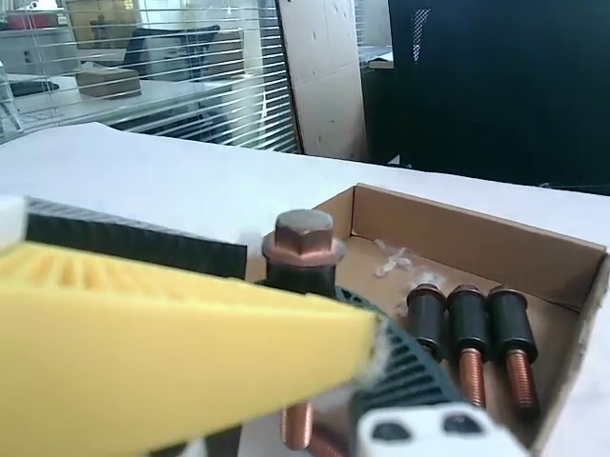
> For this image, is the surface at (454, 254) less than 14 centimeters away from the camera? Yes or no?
No
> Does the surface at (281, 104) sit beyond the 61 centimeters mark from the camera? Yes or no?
Yes
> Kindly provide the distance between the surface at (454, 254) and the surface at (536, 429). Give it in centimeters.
12.2 centimeters
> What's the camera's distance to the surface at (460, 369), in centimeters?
19.5 centimeters
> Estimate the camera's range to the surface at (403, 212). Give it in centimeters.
29.2 centimeters
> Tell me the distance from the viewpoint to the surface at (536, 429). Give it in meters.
0.175 meters
